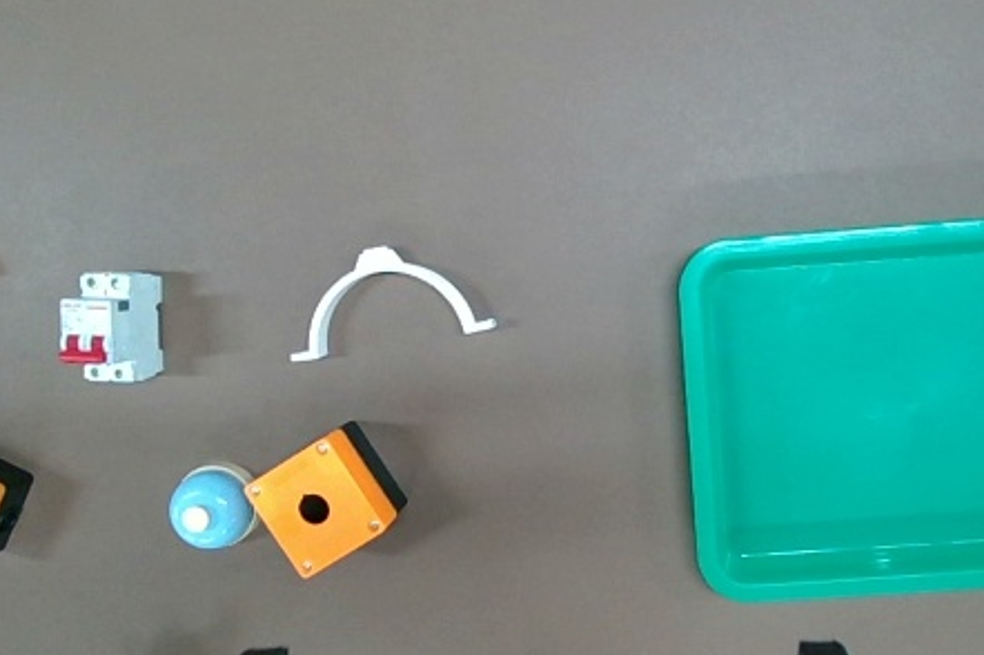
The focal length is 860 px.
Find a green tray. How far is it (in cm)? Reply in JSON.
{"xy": [925, 404], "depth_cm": 62.8}
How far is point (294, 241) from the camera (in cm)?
63.7
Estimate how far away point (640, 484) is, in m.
0.649
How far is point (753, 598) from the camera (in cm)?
62.7
